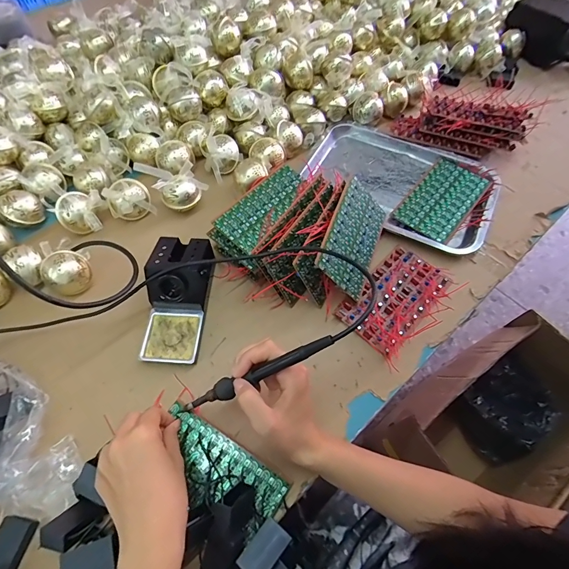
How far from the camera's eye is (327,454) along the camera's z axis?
1.223 ft

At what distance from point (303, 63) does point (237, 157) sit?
21.4cm

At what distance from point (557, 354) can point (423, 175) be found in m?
0.612

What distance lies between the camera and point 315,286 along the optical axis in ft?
1.601

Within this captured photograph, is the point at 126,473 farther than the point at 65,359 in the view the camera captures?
No

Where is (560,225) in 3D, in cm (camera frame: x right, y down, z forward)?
(116.1, -25.0, 154.2)

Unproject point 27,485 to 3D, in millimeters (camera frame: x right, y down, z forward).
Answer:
(-266, 207, 378)

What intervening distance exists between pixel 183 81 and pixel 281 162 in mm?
210

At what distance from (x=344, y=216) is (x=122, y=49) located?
514mm

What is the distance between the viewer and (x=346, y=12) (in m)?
0.717

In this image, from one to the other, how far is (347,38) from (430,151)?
27.8 centimetres

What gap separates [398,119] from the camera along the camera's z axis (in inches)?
27.25

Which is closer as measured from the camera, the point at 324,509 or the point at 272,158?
the point at 324,509

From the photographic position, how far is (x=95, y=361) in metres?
0.482

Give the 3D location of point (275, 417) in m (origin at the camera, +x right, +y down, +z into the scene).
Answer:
(-0.008, 0.125, 0.345)

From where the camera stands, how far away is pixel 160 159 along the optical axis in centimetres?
60.3

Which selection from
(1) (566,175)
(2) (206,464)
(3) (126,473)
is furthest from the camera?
(1) (566,175)

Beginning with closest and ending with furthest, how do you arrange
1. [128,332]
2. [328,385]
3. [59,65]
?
1. [328,385]
2. [128,332]
3. [59,65]

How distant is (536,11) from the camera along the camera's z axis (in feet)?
2.676

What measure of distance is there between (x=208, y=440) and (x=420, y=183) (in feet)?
1.653

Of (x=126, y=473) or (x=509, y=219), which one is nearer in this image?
(x=126, y=473)

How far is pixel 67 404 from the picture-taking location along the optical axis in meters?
0.441

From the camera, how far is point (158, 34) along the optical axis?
0.611m
